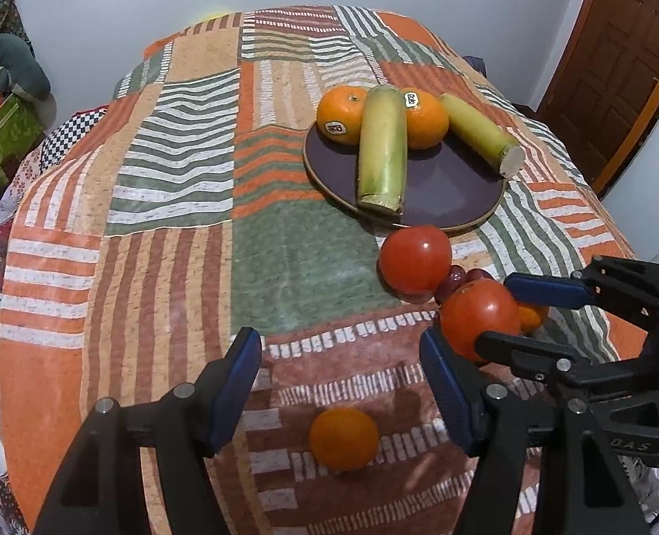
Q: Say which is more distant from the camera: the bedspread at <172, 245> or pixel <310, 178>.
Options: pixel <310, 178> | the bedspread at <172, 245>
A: pixel <310, 178>
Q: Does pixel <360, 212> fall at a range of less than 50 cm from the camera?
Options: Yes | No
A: Yes
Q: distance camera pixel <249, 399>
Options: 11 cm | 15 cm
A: 15 cm
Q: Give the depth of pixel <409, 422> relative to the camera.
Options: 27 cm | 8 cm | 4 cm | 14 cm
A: 14 cm
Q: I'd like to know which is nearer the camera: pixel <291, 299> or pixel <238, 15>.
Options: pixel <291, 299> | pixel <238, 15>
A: pixel <291, 299>
